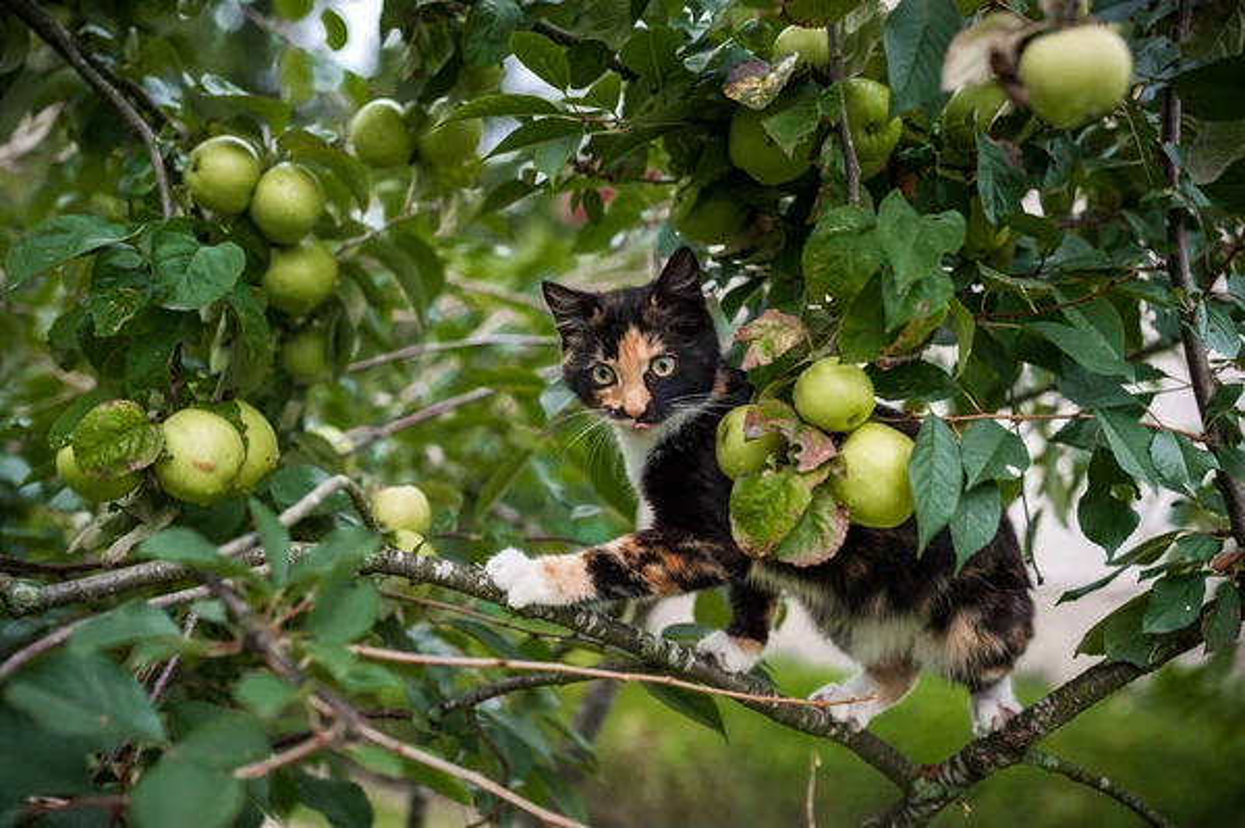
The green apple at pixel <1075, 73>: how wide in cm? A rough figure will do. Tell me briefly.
5 centimetres
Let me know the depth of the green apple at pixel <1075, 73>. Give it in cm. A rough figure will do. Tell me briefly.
About 80 centimetres from the camera.
